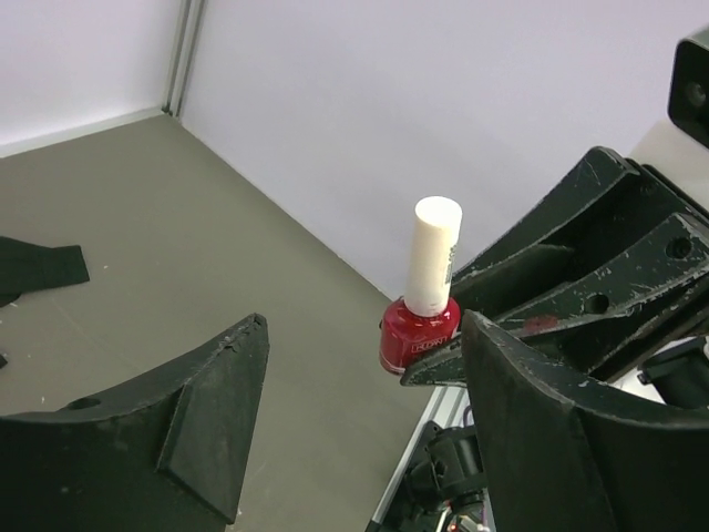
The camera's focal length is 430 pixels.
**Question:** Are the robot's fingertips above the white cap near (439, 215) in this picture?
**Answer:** No.

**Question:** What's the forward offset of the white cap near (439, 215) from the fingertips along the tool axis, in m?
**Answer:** Approximately 0.016 m.

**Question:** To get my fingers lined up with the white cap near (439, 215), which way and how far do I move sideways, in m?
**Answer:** About 0.023 m right, I think.

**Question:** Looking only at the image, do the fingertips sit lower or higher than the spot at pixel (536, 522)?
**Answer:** The fingertips are higher in the image.

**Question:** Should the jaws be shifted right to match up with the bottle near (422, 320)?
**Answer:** yes

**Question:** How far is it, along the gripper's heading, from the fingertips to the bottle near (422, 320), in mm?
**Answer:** About 10 mm.

